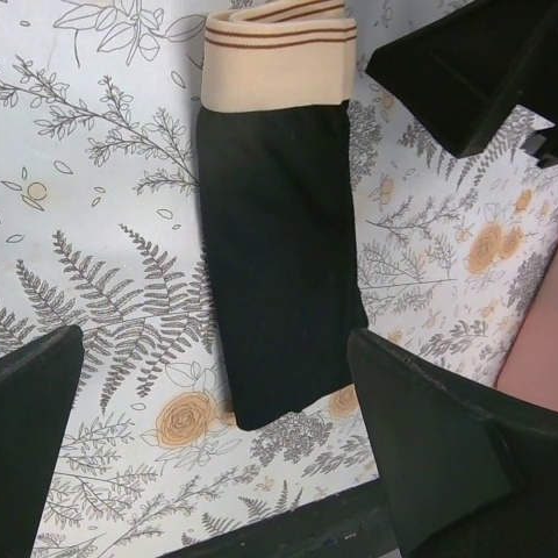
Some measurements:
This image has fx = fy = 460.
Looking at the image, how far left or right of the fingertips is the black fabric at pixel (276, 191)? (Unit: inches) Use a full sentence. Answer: Compared with the fingertips, the black fabric at pixel (276, 191) sits off to the side by 1.1 inches right.
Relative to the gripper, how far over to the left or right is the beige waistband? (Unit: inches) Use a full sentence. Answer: To line the gripper up with the beige waistband, it needs to move 1.1 inches right.
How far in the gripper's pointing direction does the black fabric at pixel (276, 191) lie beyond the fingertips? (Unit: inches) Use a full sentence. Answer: Depth-wise, along the approach, the black fabric at pixel (276, 191) lies in front of the fingers by 3.6 inches.
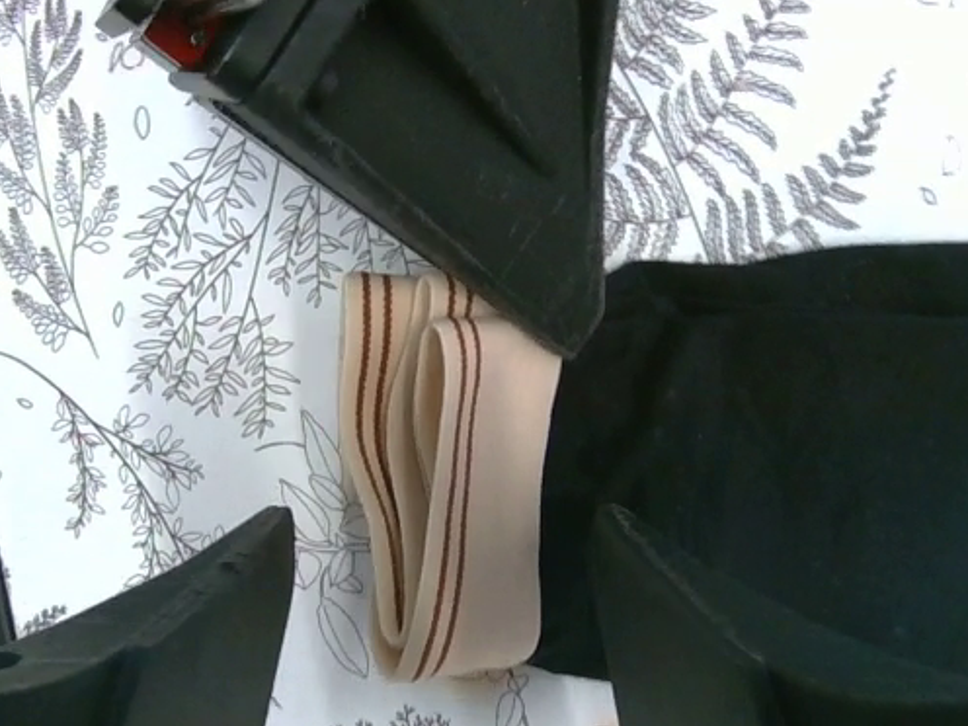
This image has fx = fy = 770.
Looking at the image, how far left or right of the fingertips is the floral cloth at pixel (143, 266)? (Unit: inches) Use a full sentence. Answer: Compared with the fingertips, the floral cloth sits off to the side by 2.9 inches left.
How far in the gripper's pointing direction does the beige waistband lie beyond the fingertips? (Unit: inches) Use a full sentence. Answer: Depth-wise, along the approach, the beige waistband lies in front of the fingers by 0.4 inches.
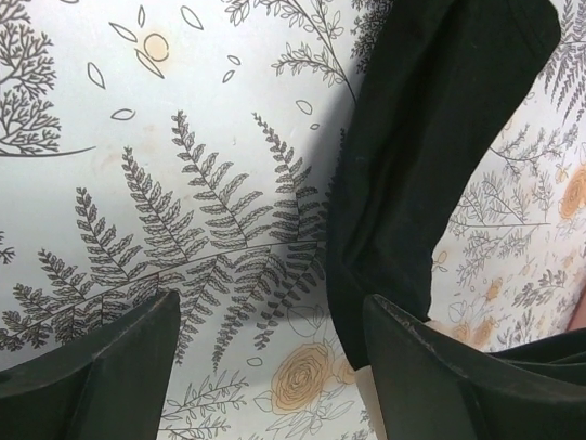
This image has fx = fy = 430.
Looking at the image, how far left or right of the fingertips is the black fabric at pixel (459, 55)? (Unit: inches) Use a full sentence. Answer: Compared with the fingertips, the black fabric at pixel (459, 55) sits off to the side by 3.0 inches right.
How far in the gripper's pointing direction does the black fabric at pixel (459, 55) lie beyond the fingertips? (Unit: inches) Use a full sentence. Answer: Depth-wise, along the approach, the black fabric at pixel (459, 55) lies in front of the fingers by 3.6 inches.
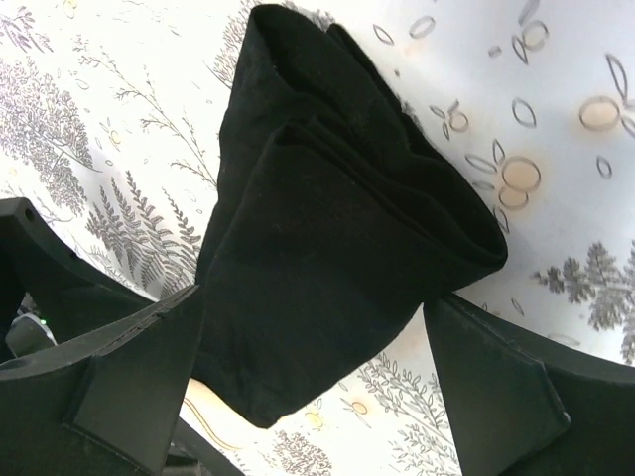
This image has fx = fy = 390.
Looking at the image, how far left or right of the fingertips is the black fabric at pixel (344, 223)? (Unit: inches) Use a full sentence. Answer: Compared with the fingertips, the black fabric at pixel (344, 223) sits off to the side by 0.4 inches right.
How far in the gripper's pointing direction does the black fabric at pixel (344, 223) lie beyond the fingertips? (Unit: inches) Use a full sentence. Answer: Depth-wise, along the approach, the black fabric at pixel (344, 223) lies in front of the fingers by 0.6 inches.
